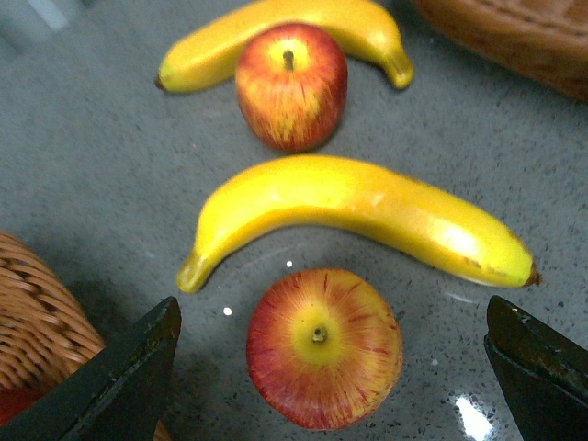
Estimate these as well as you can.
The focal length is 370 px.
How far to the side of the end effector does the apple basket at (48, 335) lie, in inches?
4.6 inches to the left to line up with the apple basket at (48, 335).
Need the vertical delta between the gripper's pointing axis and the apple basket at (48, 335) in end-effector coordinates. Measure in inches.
Offset is 2.0 inches down.
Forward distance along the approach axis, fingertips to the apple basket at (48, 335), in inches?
Approx. 1.4 inches.
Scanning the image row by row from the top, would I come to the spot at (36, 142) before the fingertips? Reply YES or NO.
YES.
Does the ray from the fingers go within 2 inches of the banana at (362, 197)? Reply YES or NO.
YES.
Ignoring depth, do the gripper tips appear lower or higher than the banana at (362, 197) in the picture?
The gripper tips are lower in the picture.
